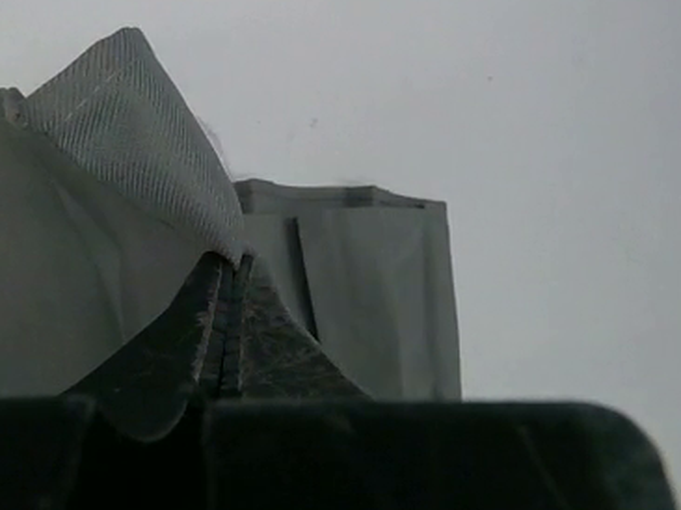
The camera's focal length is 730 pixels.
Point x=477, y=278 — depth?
48.5 centimeters

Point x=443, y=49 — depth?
50.1 centimeters

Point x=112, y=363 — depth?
8.7 centimeters

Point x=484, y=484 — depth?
3.2 centimeters

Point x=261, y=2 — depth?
43.6 centimeters

